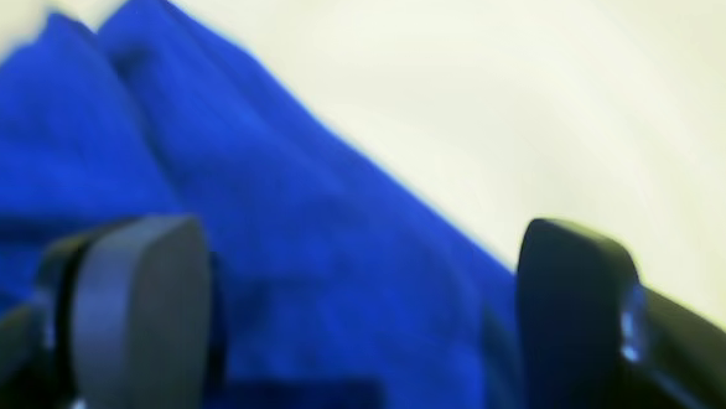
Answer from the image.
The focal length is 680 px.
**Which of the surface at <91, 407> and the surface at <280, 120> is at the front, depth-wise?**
surface at <91, 407>

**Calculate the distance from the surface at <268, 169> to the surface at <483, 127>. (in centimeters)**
5.1

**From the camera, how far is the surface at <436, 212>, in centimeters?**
16.0

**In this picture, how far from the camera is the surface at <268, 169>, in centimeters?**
15.2

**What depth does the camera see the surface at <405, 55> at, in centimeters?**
16.6

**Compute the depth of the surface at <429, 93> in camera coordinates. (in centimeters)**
16.4

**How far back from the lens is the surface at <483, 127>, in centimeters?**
16.2

